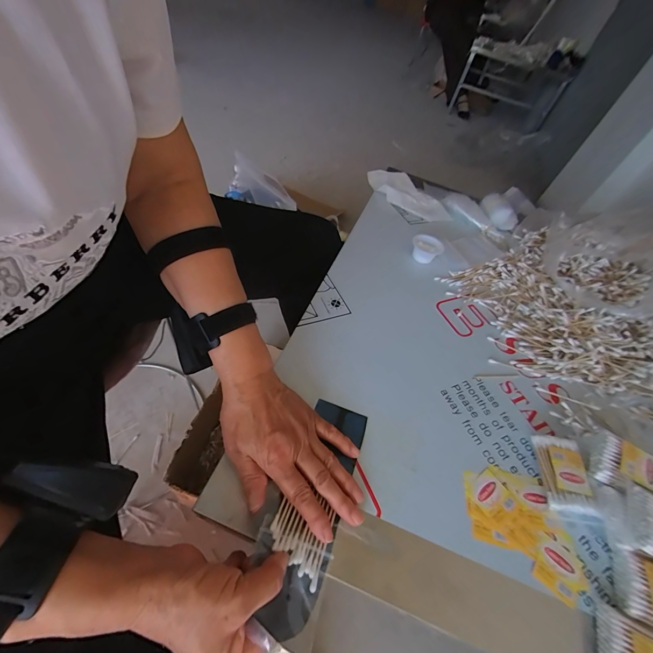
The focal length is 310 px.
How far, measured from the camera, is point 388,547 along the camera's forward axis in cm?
27.9

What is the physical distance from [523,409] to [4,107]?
507 millimetres

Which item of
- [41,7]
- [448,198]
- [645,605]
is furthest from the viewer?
[448,198]

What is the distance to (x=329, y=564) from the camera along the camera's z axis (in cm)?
26.5

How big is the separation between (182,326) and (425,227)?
493 millimetres

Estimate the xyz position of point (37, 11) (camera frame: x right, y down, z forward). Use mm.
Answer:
(-125, -136, 135)

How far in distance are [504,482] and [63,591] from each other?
1.225 feet

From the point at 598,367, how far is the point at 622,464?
14.6 cm

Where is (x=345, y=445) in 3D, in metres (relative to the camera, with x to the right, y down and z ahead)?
(0.019, 0.120, 0.319)

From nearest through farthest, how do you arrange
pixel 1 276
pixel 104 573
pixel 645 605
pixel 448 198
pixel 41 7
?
pixel 41 7 < pixel 1 276 < pixel 104 573 < pixel 645 605 < pixel 448 198

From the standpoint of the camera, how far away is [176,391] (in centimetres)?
79.1

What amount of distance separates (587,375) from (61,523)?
0.575 metres

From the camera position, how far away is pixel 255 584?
22.1 cm

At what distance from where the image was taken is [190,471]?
659 mm

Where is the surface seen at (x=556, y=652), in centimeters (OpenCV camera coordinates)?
(18.7, 26.5, 25.5)

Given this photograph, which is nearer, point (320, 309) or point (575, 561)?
point (575, 561)

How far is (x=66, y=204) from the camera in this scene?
6.62 inches

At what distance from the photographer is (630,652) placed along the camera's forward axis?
253mm

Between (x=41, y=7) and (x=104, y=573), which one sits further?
(x=104, y=573)

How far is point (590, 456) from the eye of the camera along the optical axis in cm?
34.6

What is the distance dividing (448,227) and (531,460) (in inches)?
17.52

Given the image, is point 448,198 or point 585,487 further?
point 448,198

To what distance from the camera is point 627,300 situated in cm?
49.6
